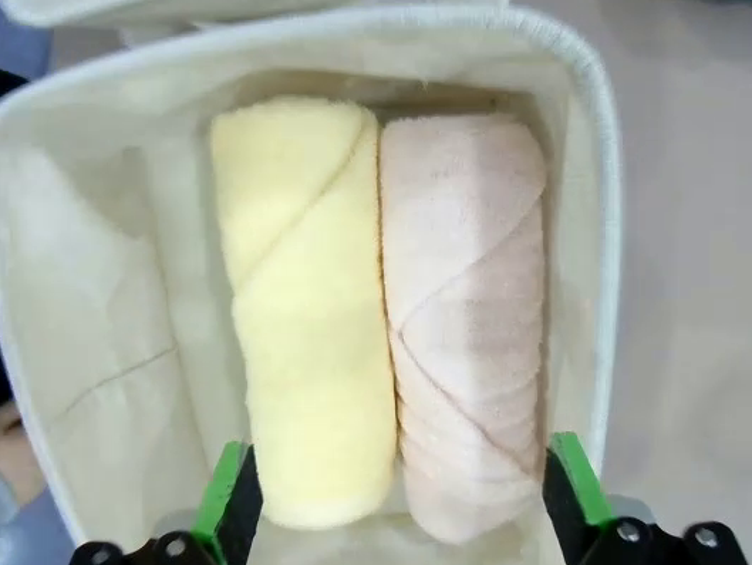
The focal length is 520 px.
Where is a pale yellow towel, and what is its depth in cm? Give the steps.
Position in the image: (307, 357)
Endpoints: (231, 317), (385, 308)
Size in the image = √((385 − 231)² + (317 − 308)²) = 154 px
Actual size ≈ 7.1 cm
Depth = focal length × actual size / size in the image = 520 × 7.1 / 154 = 24.0 cm
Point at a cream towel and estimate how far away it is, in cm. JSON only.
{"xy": [465, 343], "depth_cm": 22.6}
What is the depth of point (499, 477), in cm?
24.7
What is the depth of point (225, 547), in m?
0.11
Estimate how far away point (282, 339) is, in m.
0.23
